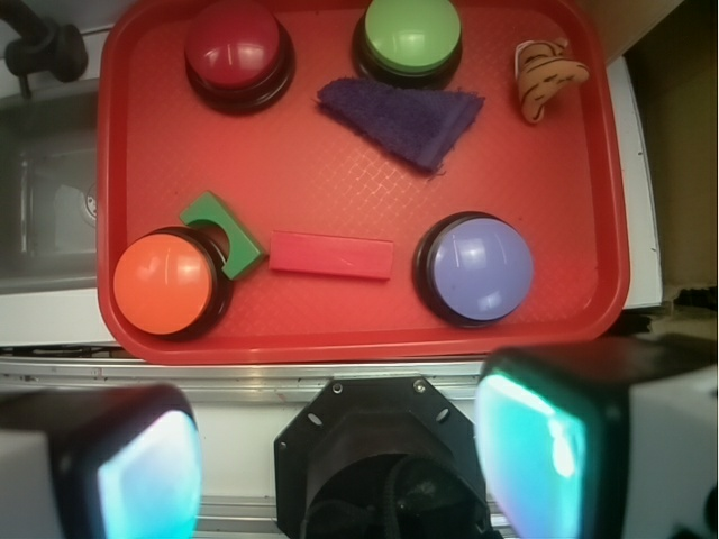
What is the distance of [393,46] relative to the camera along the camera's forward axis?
260 mm

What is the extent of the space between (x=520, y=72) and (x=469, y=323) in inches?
7.89

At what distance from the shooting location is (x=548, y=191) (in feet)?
0.95

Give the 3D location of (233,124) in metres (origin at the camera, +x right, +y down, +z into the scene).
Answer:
(-0.085, -0.119, 0.288)

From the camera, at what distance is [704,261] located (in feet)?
0.87

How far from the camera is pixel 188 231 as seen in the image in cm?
26.4

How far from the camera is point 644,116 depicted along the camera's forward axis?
0.29 m

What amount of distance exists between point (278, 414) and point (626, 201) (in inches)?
12.95

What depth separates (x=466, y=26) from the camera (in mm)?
294

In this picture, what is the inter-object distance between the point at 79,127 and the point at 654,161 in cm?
48.5

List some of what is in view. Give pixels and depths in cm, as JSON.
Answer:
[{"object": "orange button", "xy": [164, 284], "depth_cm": 25.1}]

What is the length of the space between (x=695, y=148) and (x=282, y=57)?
0.33 metres

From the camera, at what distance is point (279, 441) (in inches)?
10.75

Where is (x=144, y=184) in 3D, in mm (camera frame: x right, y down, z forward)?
(-156, -71, 287)

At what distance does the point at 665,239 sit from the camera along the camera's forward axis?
11.31 inches
